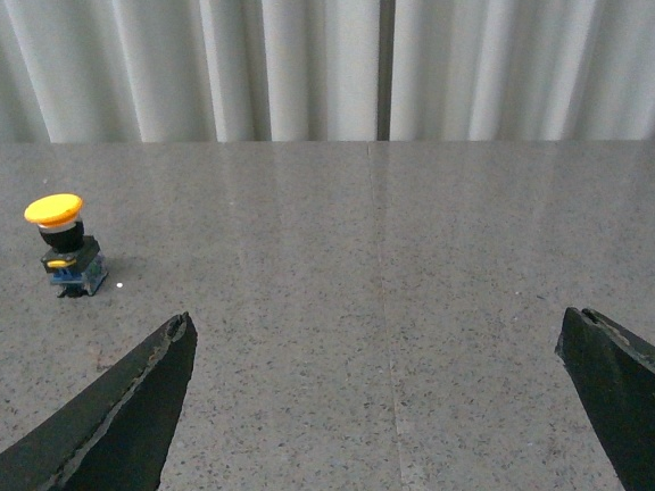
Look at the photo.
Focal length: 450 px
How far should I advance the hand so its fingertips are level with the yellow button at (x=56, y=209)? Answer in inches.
8.5
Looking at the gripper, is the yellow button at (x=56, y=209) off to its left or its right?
left
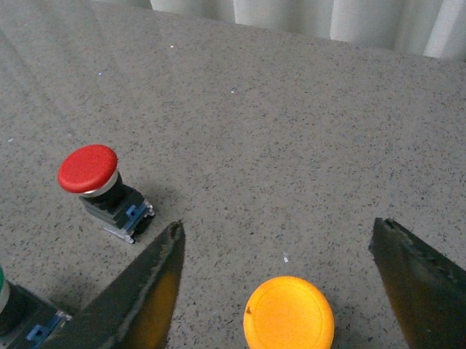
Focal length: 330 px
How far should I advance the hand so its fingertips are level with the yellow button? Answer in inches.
0.4
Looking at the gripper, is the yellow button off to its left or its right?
right
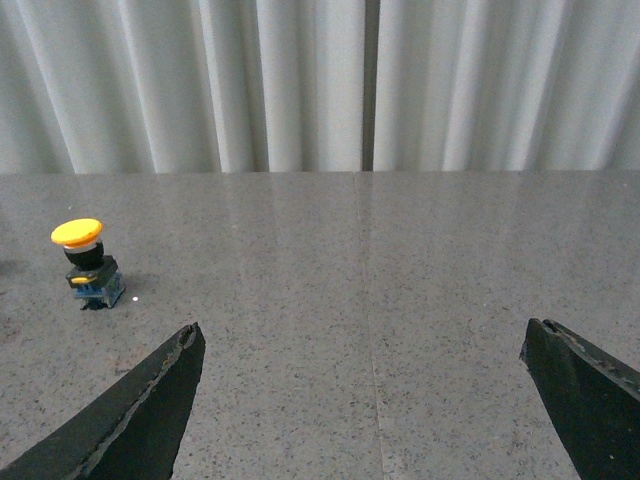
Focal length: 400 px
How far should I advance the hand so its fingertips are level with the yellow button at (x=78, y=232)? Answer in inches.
8.5
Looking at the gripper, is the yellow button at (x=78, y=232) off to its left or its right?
left
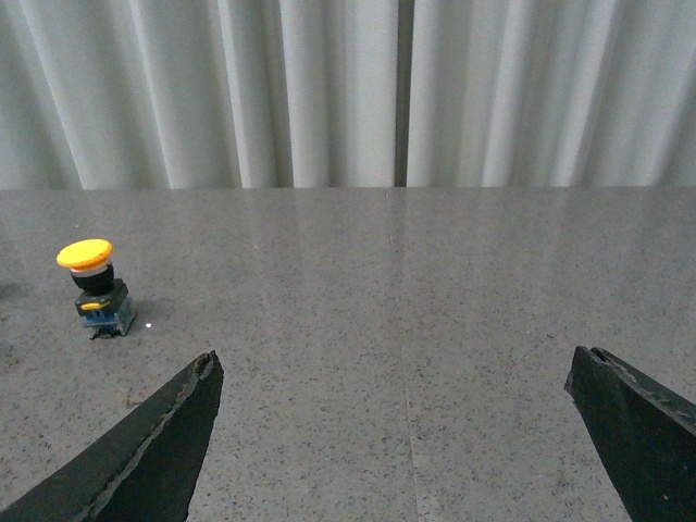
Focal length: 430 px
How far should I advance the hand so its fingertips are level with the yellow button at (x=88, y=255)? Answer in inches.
8.4
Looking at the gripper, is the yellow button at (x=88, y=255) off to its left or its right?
left
